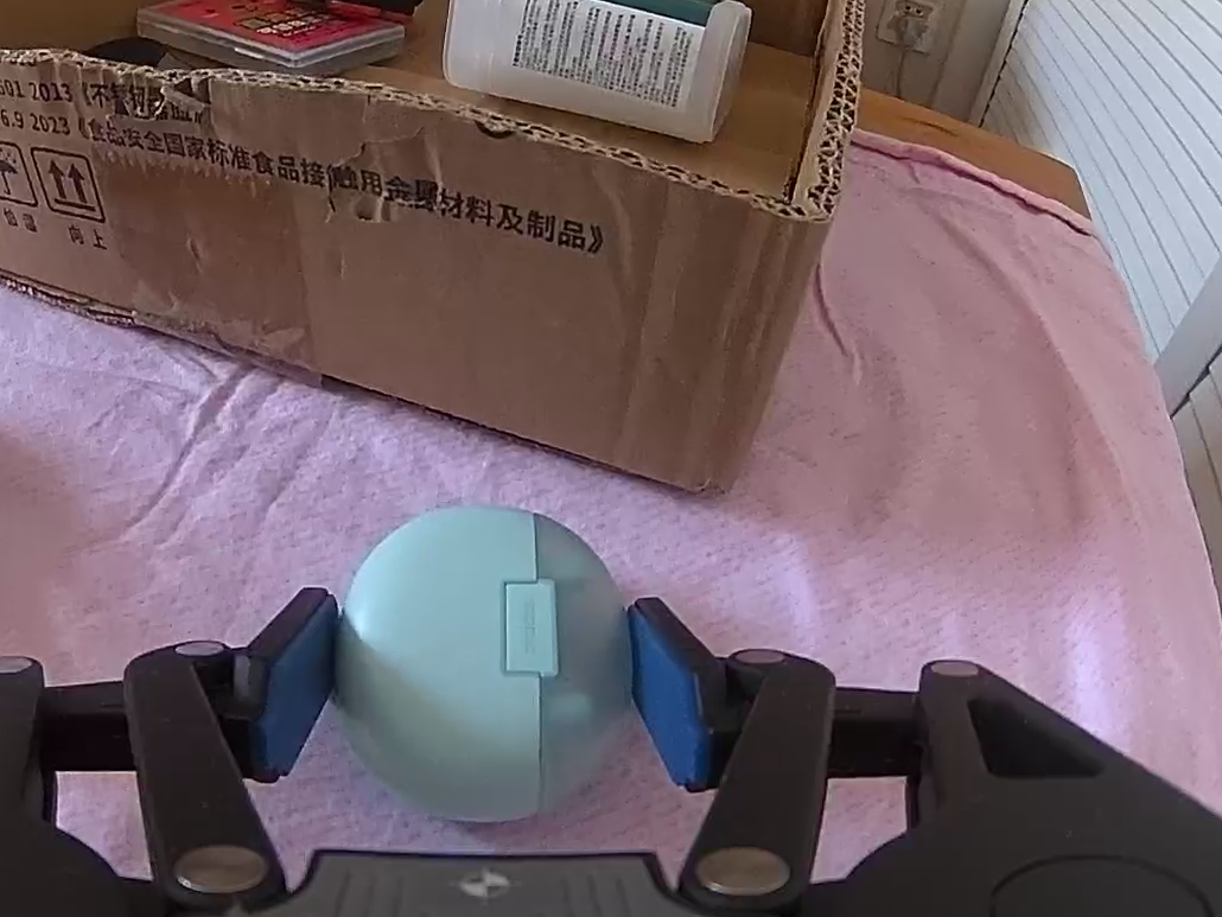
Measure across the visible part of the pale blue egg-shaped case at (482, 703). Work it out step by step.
Real span ≈ 4.7 cm
Edges: (482, 505), (482, 822)
Apparent span = 822 - 505 = 317 px
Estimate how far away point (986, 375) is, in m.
0.22
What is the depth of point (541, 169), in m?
0.14
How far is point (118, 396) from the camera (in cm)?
20.3
